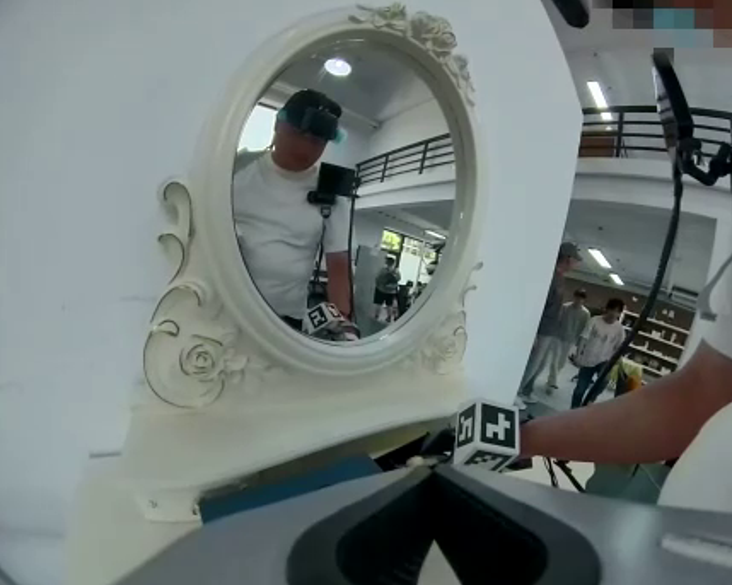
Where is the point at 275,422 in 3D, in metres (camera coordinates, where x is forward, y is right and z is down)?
(0.382, -0.154, 0.201)

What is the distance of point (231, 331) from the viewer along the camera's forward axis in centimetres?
37.8

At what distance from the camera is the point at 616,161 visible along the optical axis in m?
1.964

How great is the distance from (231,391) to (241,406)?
1.20 inches

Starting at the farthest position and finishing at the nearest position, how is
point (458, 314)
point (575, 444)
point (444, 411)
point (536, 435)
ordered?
point (458, 314) → point (444, 411) → point (536, 435) → point (575, 444)

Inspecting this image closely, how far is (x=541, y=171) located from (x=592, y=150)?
120.40 inches

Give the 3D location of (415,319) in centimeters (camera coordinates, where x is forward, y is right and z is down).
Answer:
(56.2, 10.9, 5.9)

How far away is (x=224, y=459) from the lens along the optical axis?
0.287 m

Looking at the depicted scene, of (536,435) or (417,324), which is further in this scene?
(417,324)

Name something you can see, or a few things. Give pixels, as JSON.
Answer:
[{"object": "teal box", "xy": [290, 492]}]

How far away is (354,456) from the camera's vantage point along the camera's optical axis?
14.29 inches

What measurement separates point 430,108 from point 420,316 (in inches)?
19.02

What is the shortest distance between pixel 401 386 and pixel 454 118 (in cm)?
63.0

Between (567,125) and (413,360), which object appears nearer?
(413,360)

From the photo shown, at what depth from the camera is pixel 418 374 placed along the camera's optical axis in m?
0.587

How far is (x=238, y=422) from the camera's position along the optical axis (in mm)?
361

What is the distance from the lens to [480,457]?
249mm

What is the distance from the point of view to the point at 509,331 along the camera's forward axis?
84.1 cm
